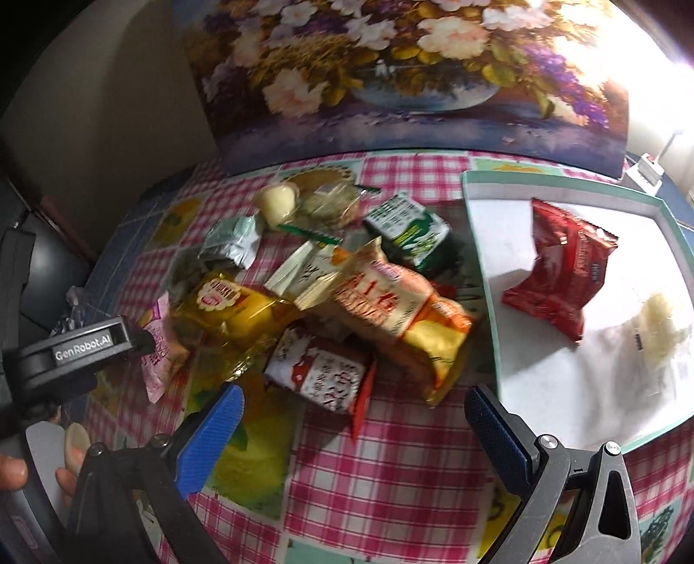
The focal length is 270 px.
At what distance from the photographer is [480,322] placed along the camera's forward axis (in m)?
0.150

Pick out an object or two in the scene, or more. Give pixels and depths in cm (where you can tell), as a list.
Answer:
- white-and-red packet (321,369): 15.3 cm
- orange-and-cream packet (398,313): 14.1 cm
- red packet (559,273): 12.3 cm
- flower painting (390,74)
- white tray (563,382): 12.8 cm

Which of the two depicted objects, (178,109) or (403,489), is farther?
(178,109)

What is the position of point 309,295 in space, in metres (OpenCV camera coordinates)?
(-0.025, -0.006, 0.157)

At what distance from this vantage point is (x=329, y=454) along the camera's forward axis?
150 millimetres

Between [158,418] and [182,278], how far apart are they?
0.535ft

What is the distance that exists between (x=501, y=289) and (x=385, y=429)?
12.5 centimetres

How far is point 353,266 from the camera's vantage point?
0.510ft

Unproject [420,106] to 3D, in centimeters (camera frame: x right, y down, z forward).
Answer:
(7.8, -22.3, 23.1)

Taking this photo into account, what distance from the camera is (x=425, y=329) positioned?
0.138 metres

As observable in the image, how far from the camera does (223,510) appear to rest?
141 millimetres

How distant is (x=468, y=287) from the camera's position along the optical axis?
0.181 metres

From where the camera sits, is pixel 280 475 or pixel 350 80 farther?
pixel 350 80

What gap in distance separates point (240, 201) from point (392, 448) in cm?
32.6

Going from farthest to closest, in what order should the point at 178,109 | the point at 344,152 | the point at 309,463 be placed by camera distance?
the point at 178,109 > the point at 344,152 > the point at 309,463

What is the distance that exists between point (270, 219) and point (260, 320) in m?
0.114

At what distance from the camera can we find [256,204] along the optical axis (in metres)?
0.245

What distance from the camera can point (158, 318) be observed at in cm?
20.8
